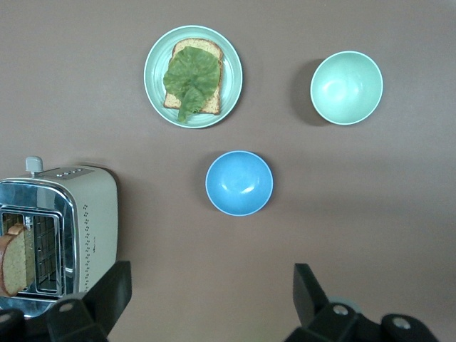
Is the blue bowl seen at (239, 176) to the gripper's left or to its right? right
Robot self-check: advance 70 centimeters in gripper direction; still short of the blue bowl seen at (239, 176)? nope
